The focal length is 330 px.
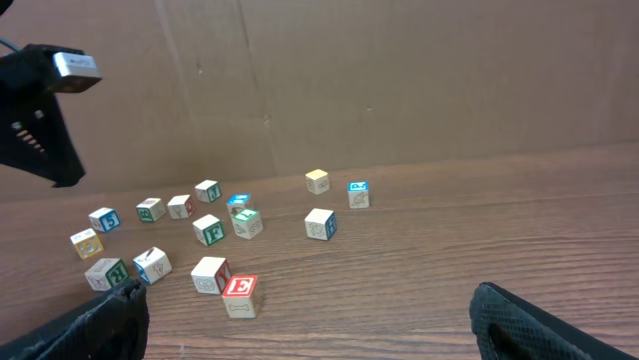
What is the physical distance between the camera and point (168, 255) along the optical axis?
1.493 ft

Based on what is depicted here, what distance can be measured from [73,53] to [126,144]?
37.9 centimetres

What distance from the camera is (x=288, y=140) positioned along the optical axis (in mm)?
617

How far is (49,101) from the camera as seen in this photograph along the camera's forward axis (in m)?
0.282

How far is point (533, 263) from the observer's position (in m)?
0.342

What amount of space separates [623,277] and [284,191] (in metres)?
0.456

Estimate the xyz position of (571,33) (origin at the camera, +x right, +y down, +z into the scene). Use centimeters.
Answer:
(39.0, -22.2, 49.0)

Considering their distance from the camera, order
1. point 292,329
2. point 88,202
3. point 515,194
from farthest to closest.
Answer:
point 88,202 > point 515,194 > point 292,329

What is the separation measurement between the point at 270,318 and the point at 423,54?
455 mm

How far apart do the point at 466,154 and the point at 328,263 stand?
14.11 inches

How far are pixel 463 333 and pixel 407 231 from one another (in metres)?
0.158

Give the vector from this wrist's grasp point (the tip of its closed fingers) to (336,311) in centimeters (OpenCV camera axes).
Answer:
(2.1, 9.8, 23.0)

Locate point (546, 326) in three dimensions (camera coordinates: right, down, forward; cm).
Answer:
(4.8, 3.1, 6.7)

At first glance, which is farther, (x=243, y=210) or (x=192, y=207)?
(x=192, y=207)

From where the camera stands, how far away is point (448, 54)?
52.2 cm

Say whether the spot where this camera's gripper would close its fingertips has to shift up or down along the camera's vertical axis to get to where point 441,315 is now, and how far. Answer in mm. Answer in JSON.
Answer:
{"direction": "down", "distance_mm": 93}

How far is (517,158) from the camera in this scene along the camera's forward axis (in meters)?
0.564

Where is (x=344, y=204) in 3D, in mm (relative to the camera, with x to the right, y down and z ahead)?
(44, 40, 510)

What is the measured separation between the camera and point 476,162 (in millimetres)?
576

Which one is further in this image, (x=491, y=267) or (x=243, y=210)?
(x=243, y=210)

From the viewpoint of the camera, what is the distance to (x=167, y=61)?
22.62 inches

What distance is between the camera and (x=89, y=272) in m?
0.396

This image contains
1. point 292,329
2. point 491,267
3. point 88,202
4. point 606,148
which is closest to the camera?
point 292,329

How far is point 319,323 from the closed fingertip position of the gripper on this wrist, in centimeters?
24.4

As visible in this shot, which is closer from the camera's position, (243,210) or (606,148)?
(243,210)

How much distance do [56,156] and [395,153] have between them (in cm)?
49.7

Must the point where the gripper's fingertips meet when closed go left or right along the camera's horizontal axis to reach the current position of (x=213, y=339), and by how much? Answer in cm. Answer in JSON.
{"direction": "left", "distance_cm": 10.1}
